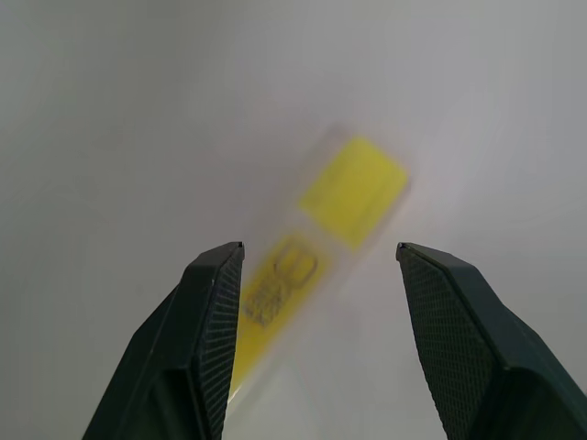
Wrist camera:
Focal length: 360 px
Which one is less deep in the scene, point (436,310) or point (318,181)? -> Point (436,310)
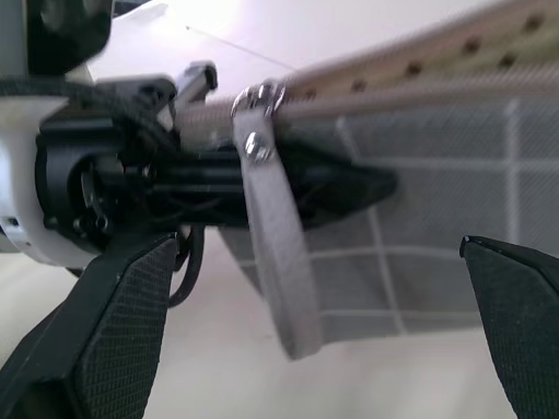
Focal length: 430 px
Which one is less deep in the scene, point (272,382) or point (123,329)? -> Point (123,329)
